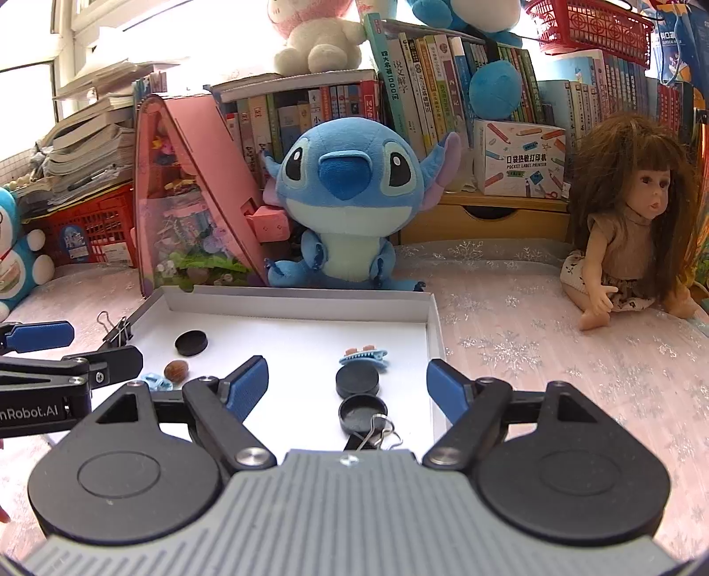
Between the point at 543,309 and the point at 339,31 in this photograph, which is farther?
the point at 339,31

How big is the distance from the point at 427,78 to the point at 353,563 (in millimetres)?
476

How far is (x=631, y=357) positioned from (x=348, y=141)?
0.348 meters

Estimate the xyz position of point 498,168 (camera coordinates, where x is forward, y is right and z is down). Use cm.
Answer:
(37.1, 18.5, -14.4)

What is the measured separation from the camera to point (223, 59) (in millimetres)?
490

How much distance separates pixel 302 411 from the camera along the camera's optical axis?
0.231m

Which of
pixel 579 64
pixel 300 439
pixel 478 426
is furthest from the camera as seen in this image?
pixel 579 64

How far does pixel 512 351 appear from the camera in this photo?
0.881 ft

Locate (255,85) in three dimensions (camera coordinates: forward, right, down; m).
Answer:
(0.362, -0.126, -0.257)

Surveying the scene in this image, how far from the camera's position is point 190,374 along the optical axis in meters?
0.264

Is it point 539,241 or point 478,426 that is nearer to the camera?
point 478,426

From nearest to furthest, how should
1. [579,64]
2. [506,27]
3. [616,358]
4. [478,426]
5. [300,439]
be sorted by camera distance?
[478,426], [300,439], [616,358], [579,64], [506,27]

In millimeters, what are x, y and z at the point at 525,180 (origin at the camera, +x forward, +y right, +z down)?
(373, 226, -133)

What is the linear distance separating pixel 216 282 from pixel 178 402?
303mm

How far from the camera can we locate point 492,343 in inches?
11.08

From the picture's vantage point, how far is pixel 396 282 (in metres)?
0.333

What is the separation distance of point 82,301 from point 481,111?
62.6 cm

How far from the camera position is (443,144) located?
0.343 metres

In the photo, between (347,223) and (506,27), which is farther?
(506,27)

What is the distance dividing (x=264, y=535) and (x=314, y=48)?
47.2 centimetres

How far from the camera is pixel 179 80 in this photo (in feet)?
1.242

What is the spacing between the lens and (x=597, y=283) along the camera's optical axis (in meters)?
0.275

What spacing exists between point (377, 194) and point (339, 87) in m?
0.192
